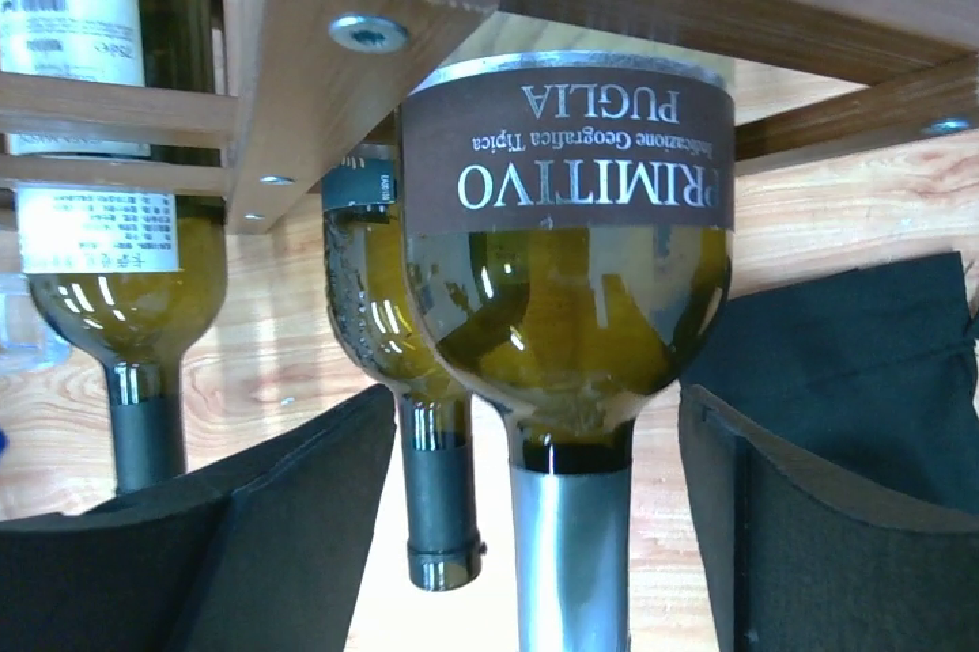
Q1. From the camera's angle, does the bottle located at 121,250 head right if it's pushed at the blue label located at 358,184?
A1. Yes.

Q2. From the viewpoint of someone looking back toward the camera, is the bottle located at 121,250 on their left or right?
A2. Right.

